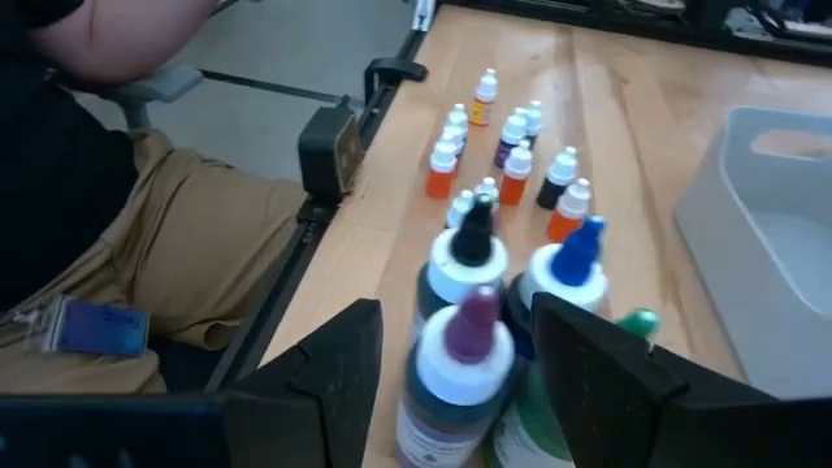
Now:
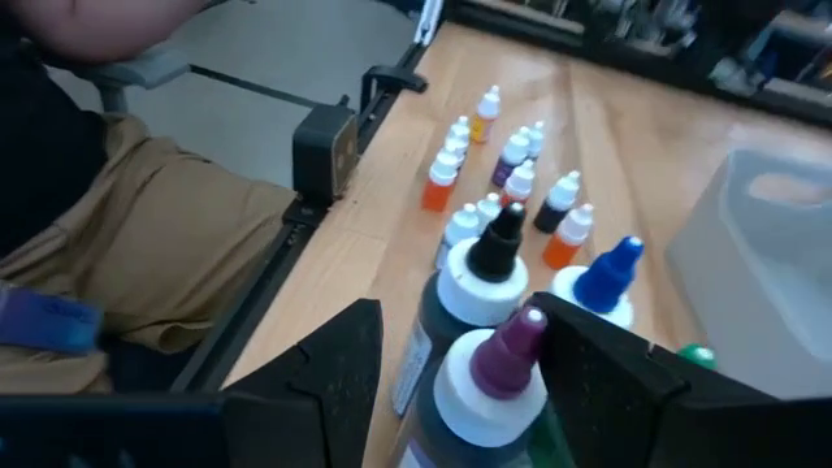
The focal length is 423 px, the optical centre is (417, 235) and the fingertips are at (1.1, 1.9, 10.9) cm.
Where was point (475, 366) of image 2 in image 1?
[446, 338]
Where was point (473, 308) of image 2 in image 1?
[458, 291]
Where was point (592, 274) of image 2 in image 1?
[565, 252]
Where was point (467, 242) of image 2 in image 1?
[449, 232]
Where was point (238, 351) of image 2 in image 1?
[264, 348]
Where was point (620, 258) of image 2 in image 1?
[586, 235]
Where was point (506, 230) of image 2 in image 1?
[481, 220]
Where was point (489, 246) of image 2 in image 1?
[467, 235]
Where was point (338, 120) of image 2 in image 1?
[339, 121]
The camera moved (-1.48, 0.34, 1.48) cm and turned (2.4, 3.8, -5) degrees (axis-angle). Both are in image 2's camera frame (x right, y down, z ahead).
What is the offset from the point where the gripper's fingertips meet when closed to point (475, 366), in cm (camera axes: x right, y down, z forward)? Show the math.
Match in image 1: (446, 338)
Lens distortion: small
With the camera's turn undone = (446, 338) rotated by (-2.4, -3.8, 5) degrees = (408, 358)
Parallax in x = 408 − 475 = -67 px
Pixels from centre = 408 − 417 = -9 px
Depth = (focal length × move right − pixels from centre × move ahead) ÷ parallax = (423 × (-1.48) − (-9) × 1.48) ÷ (-67) = (-626.04 − (-13.32)) ÷ (-67) = -612.72 ÷ (-67) = 9.1 cm
Right of the camera = (x − centre x) × depth ÷ focal length = (475 − 417) × 9.1 ÷ 423 = 1.2 cm
Down from the camera = (y − centre y) × depth ÷ focal length = (366 − 235) × 9.1 ÷ 423 = 2.8 cm
Offset = (right, down, depth) − fingertips = (1.2, 2.8, 9.1) − (1.1, 1.9, 10.9) = (0.1, 0.9, -1.8) cm
If I closed now, would that point be between the fingertips? yes
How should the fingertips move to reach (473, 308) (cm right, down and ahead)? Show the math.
Match in image 1: (458, 291)
Lens distortion: small
With the camera's turn undone = (458, 291) rotated by (-2.4, -3.8, 5) degrees = (424, 311)
Parallax in x = 424 − 473 = -49 px
Pixels from centre = 424 − 417 = 7 px
Depth = (focal length × move right − pixels from centre × move ahead) ÷ parallax = (423 × (-1.48) − 7 × 1.48) ÷ (-49) = (-626.04 − 10.36) ÷ (-49) = -636.4 ÷ (-49) = 13.0 cm
Right of the camera = (x − centre x) × depth ÷ focal length = (473 − 417) × 13.0 ÷ 423 = 1.7 cm
Down from the camera = (y − centre y) × depth ÷ focal length = (308 − 235) × 13.0 ÷ 423 = 2.2 cm
Offset = (right, down, depth) − fingertips = (1.7, 2.2, 13.0) − (1.1, 1.9, 10.9) = (0.6, 0.3, 2.1) cm
If I closed now, would that point be between the fingertips? no
